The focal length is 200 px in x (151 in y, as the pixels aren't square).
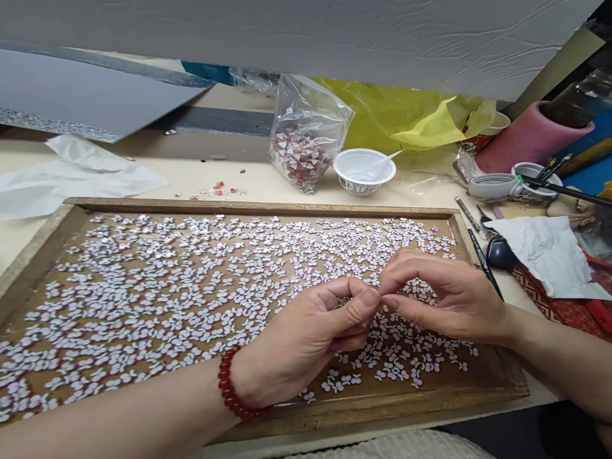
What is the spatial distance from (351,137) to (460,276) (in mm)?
325

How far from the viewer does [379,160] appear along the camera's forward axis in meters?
0.272

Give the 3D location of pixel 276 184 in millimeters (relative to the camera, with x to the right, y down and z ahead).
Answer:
(-39, -89, 324)

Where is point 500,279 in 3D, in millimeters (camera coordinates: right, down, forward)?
(259, 90, 215)

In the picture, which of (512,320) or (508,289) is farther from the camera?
(508,289)

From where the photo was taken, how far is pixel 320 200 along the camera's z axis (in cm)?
30.4

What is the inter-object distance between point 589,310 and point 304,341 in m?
0.344

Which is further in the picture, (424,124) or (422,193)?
(422,193)

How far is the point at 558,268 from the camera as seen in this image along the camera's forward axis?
186 mm

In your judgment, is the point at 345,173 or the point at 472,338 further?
the point at 345,173

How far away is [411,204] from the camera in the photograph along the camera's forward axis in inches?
11.33

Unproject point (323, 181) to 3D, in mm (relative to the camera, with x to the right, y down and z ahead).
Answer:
(30, -101, 321)

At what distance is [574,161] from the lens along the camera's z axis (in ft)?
0.730

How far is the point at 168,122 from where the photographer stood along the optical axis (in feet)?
1.314

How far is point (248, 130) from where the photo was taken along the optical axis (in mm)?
397

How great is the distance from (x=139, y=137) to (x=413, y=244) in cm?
46.1

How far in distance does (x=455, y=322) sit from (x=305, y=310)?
110mm

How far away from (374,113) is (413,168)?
133 millimetres

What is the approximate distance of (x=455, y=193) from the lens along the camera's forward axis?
0.945ft

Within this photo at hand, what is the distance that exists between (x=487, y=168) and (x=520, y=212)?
0.423ft

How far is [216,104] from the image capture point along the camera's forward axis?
0.432m
